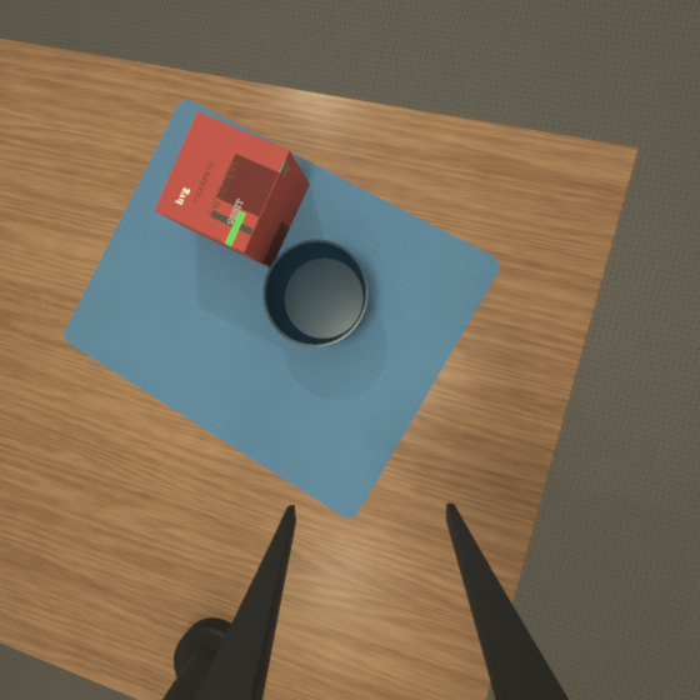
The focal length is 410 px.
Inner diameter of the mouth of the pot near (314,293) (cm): 11
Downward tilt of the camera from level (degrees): 82
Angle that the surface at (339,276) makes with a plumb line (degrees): 90
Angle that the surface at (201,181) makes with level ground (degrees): 0
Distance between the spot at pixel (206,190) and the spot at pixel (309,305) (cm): 16
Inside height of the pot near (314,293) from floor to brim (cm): 4
